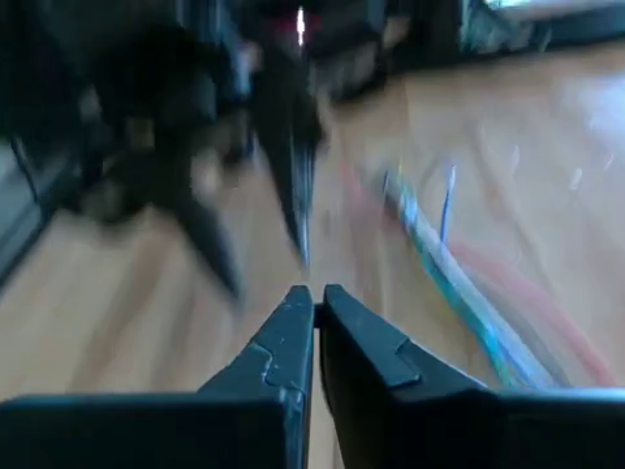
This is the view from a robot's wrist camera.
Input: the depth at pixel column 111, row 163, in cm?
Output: 18.8 cm
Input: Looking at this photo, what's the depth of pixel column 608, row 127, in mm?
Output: 328 mm
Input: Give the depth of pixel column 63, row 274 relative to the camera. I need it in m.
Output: 0.305 m
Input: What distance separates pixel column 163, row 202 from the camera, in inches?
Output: 7.5 in
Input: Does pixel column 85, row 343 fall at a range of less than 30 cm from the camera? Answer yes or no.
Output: yes
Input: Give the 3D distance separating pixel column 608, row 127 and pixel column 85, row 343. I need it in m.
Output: 0.395 m
